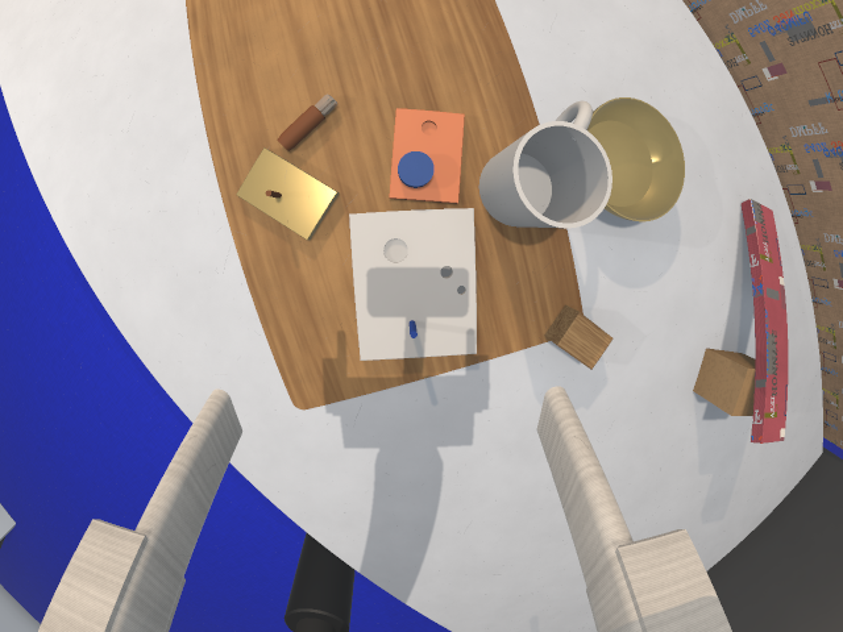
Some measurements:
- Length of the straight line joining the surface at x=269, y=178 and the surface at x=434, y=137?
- About 134 millimetres.
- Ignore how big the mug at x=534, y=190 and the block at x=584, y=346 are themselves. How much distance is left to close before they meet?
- About 77 millimetres.
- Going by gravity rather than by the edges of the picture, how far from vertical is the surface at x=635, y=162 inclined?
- About 90°.
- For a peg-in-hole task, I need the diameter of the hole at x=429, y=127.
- About 12 millimetres.
